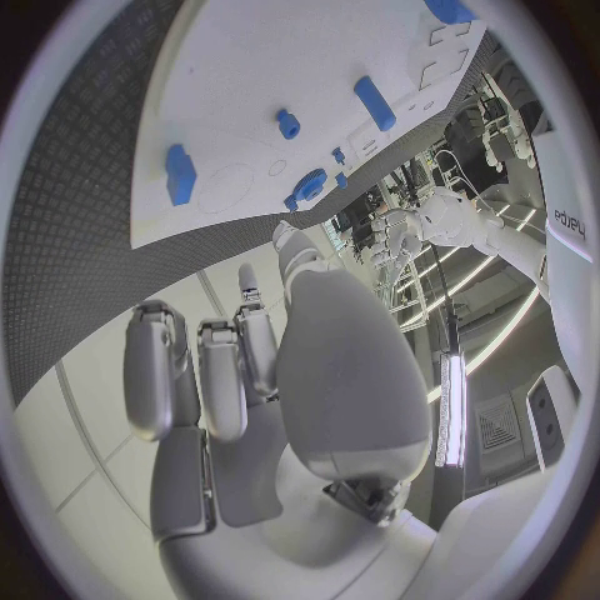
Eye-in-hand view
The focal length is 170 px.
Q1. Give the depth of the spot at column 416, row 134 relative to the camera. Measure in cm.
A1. I'd say 28.5cm.

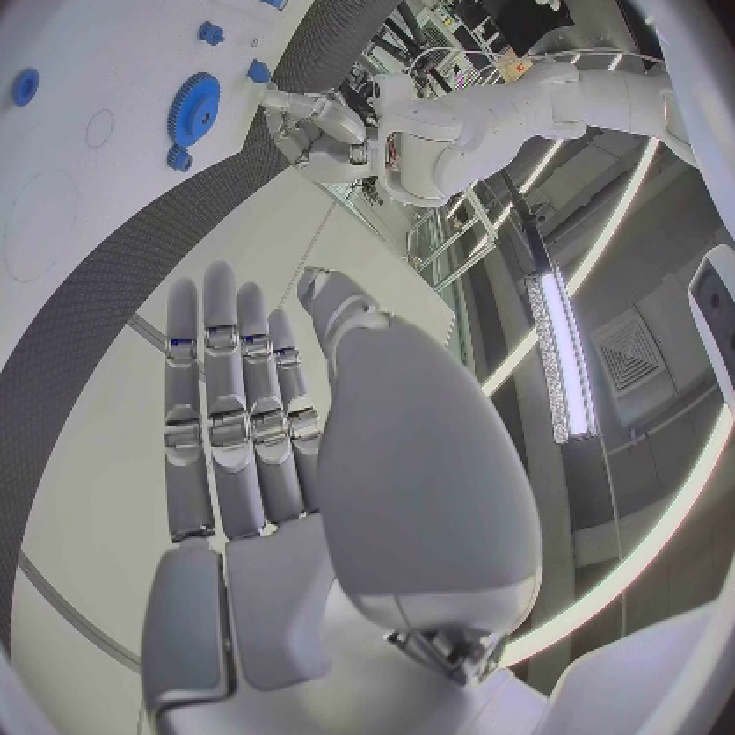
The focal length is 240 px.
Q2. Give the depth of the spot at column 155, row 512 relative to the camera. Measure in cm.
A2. I'd say 66.1cm.

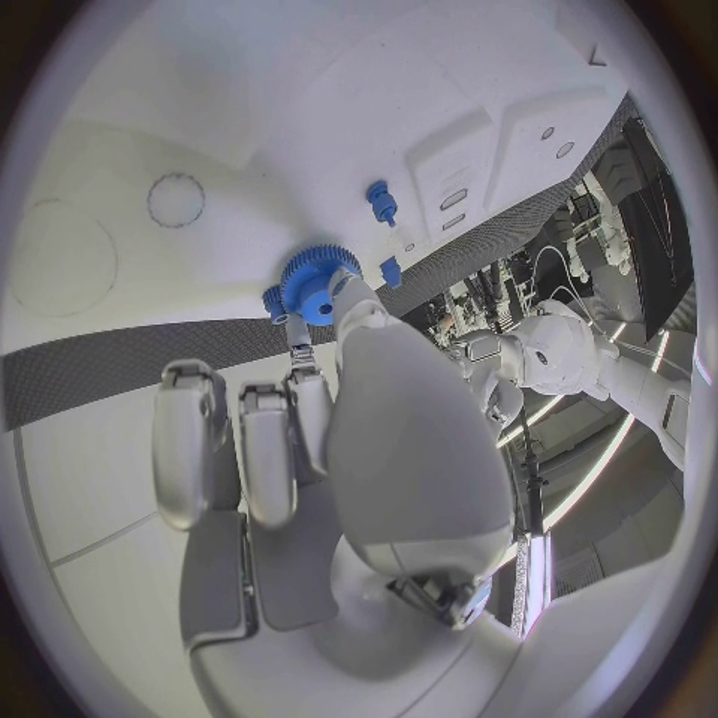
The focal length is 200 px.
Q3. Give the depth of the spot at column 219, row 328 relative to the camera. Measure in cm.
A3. I'd say 17.7cm.

